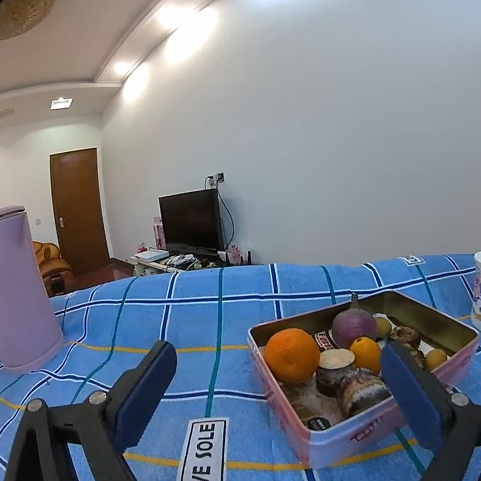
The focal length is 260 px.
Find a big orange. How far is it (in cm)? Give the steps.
Position in the image: (291, 354)
Edges: (270, 370), (315, 341)
Span in the image = sqrt((315 - 270)^2 + (370 - 341)^2) = 54 px
True span: about 4.4 cm
Depth = focal length * true span / span in the image = 260 * 4.4 / 54 = 21.2 cm
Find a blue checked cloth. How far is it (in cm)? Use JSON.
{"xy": [199, 317], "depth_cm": 33.2}
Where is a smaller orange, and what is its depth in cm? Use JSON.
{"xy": [366, 352], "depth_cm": 22.0}
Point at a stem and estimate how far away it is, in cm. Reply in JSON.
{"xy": [354, 301], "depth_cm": 28.0}
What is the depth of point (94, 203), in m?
3.439
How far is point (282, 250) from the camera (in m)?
1.620
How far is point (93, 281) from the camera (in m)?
3.099
